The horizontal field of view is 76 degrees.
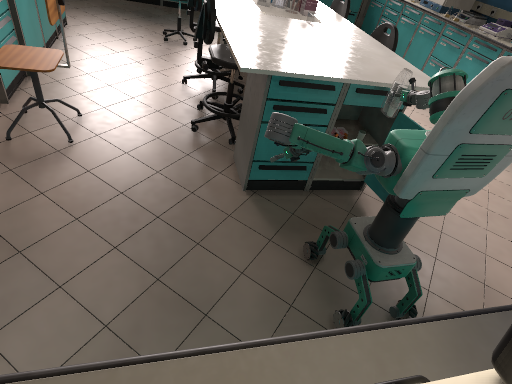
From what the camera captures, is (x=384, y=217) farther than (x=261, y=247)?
No

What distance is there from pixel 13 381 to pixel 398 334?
2.210 ft

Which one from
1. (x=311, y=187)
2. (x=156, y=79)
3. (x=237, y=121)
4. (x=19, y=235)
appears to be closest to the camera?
(x=19, y=235)

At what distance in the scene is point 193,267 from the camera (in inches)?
69.19

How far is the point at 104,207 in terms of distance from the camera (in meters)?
1.957

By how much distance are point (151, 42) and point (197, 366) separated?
4446 mm

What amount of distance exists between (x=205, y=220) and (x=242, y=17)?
1515mm

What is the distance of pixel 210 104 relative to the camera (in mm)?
2804

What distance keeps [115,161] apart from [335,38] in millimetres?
1844

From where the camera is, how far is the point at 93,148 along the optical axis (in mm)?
2358

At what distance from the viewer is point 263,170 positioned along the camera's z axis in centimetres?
222.1

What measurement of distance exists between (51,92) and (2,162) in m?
1.016

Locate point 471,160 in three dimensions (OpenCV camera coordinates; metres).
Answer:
(0.754, -0.110, 1.144)

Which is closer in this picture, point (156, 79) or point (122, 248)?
point (122, 248)

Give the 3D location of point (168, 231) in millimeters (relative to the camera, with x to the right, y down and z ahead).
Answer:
(-512, 231, 1912)

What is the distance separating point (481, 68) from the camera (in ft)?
13.325

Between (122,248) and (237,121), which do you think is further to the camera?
(237,121)

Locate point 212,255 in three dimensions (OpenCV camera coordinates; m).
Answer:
(-0.245, 0.358, 1.841)

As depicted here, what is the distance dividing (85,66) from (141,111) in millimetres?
1032

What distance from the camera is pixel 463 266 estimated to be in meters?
2.160

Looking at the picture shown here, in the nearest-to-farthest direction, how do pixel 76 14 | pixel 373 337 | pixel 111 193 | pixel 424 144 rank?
1. pixel 373 337
2. pixel 424 144
3. pixel 111 193
4. pixel 76 14

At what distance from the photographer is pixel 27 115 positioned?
250.8cm

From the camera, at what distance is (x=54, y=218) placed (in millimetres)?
1828
